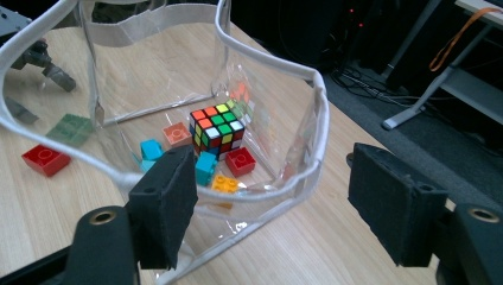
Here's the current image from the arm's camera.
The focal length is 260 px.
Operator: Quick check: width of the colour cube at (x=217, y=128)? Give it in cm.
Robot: 7.2 cm
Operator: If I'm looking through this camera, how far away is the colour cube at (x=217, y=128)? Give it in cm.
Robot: 34.0 cm
